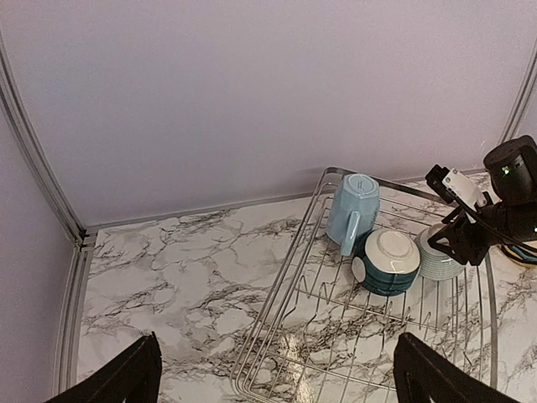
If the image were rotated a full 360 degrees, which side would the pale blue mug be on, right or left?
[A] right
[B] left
A
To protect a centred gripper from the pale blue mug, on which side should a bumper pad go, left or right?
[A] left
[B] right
B
